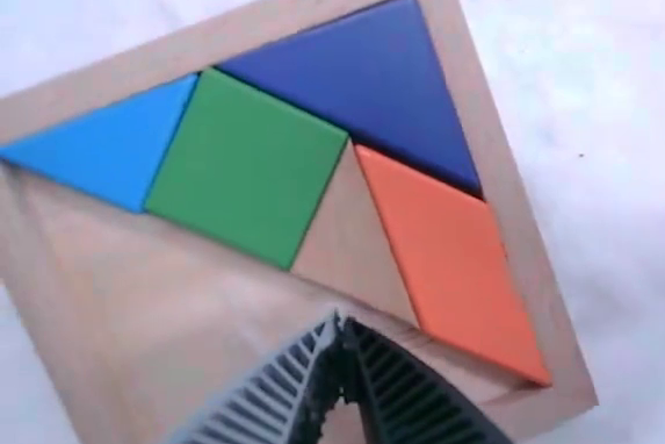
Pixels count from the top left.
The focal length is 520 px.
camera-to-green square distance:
121 millimeters.
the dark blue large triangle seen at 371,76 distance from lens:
123 millimeters.
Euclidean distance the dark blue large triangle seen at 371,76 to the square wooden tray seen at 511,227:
50 millimeters.
